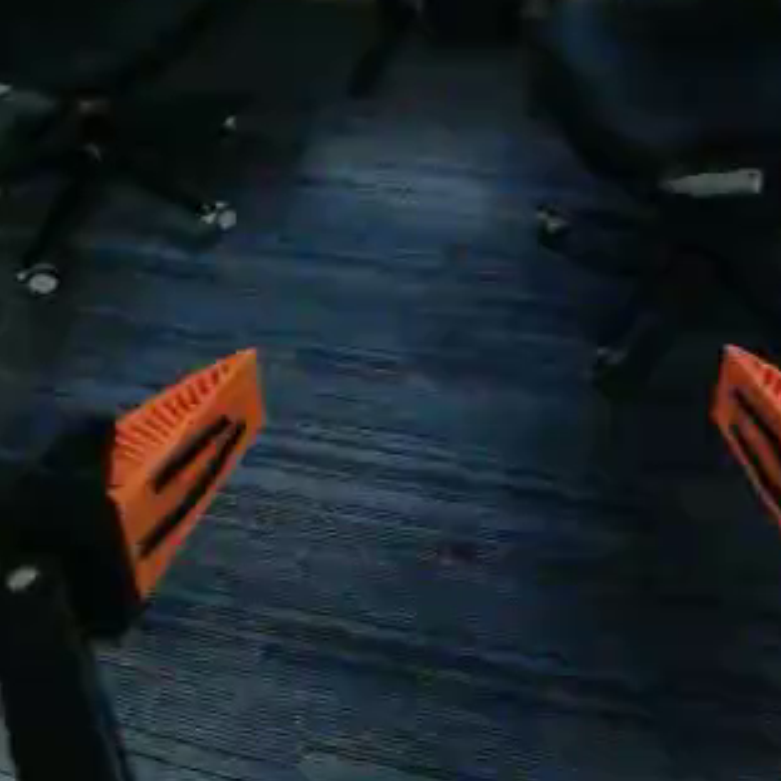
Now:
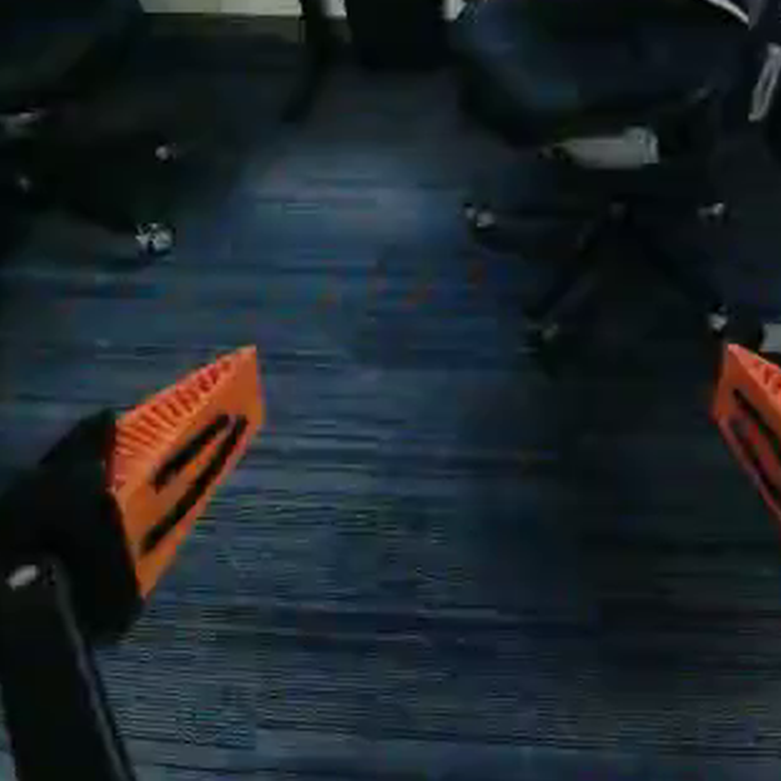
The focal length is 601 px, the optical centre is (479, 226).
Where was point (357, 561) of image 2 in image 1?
[406, 586]
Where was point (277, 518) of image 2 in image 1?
[329, 531]
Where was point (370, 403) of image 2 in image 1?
[426, 416]
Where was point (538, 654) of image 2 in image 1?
[584, 709]
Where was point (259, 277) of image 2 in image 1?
[321, 267]
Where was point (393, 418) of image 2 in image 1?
[448, 435]
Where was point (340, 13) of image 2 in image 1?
out of view
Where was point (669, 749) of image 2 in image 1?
out of view
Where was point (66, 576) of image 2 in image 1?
on the gripper
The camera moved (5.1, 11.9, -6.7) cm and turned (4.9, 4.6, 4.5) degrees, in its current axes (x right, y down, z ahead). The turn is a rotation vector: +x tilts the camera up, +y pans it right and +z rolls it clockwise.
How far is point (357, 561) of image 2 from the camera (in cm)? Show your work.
In image 1: (406, 586)
Lens distortion: small
With the camera's turn undone = (406, 586) rotated by (-4.9, -4.6, -4.5) degrees = (383, 672)
Disparity in y = 672 - 561 = 111 px
Pixels from centre = 672 - 226 = 446 px
Depth = (focal length × move down - pixels from centre × move ahead) / disparity = (601 × 11.9 - 446 × (-6.7)) / 111 = (7151.9 - (-2988.2)) / 111 = 10140.1 / 111 = 91.4 cm
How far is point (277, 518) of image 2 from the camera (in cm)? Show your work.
In image 1: (329, 531)
Lens distortion: small
With the camera's turn undone = (329, 531) rotated by (-4.9, -4.6, -4.5) degrees = (296, 621)
Disparity in y = 621 - 518 = 103 px
Pixels from centre = 621 - 226 = 395 px
Depth = (focal length × move down - pixels from centre × move ahead) / disparity = (601 × 11.9 - 395 × (-6.7)) / 103 = (7151.9 - (-2646.5)) / 103 = 9798.4 / 103 = 95.1 cm
